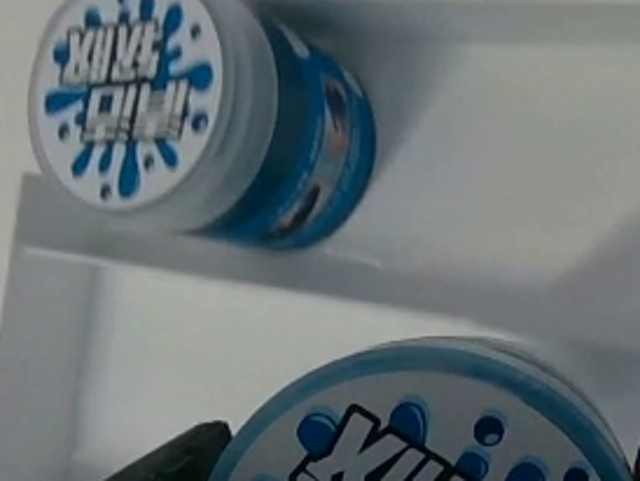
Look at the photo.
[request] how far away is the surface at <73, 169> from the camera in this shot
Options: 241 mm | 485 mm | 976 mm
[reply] 241 mm
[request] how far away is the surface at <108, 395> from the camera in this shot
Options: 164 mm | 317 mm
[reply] 317 mm
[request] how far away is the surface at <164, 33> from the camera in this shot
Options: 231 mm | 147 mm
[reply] 231 mm
